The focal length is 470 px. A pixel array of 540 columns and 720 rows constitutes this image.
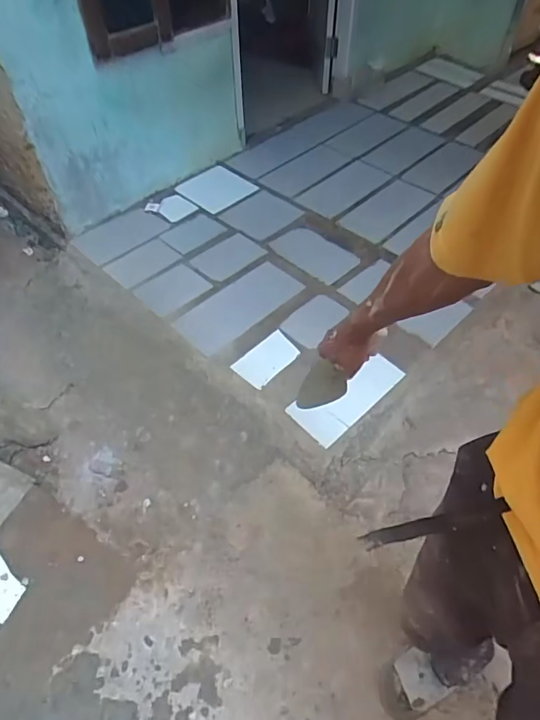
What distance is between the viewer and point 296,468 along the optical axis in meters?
1.519

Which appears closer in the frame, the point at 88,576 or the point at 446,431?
the point at 88,576

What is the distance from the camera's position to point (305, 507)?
4.889 feet

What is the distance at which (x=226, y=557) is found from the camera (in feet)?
4.733

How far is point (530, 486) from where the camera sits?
45.0cm

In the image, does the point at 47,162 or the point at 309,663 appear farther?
the point at 47,162

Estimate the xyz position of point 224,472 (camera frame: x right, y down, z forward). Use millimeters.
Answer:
(-153, 375, 1585)

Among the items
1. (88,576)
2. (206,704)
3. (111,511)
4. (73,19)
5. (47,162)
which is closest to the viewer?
(206,704)

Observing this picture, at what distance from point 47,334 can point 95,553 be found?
0.979 metres

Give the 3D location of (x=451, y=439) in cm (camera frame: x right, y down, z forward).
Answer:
(62.6, 27.3, 164.1)

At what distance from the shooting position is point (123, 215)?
99.15 inches

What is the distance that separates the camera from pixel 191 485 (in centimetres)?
164.4

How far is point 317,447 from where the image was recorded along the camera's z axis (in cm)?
152.0

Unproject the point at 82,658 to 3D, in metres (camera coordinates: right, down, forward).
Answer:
(-0.508, 0.811, 1.292)

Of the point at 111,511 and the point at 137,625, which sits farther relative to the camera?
the point at 111,511

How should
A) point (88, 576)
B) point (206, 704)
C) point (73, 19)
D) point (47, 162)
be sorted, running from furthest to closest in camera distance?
point (47, 162) > point (73, 19) > point (88, 576) > point (206, 704)

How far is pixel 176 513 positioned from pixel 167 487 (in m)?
0.103

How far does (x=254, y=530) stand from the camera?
1462 mm

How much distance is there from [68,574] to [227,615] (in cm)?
49.9

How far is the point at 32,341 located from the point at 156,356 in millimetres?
589

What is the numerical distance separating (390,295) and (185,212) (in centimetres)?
228.2

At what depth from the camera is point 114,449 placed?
5.549ft

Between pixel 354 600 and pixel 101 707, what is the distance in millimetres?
727
